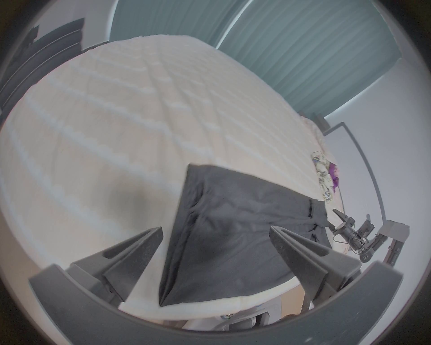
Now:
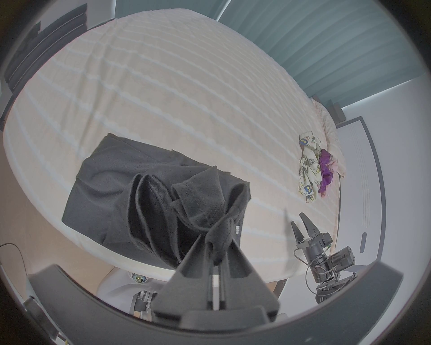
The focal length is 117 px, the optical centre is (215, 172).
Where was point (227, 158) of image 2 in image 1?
[297, 185]
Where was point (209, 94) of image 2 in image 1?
[272, 136]
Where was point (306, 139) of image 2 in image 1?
[317, 157]
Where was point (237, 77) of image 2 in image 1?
[272, 116]
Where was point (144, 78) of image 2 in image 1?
[233, 120]
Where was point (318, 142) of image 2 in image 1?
[325, 158]
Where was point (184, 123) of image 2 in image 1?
[275, 164]
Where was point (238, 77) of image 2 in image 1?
[273, 116]
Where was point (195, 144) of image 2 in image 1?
[285, 180]
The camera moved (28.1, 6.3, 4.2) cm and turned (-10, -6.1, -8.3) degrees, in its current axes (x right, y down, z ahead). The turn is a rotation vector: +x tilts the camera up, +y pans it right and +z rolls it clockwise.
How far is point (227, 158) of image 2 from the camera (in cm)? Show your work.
In image 1: (297, 185)
Lens distortion: too large to triangulate
Depth ≈ 27.9 cm
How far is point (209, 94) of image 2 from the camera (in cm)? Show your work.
In image 1: (272, 136)
Lens distortion: too large to triangulate
Depth ≈ 29.1 cm
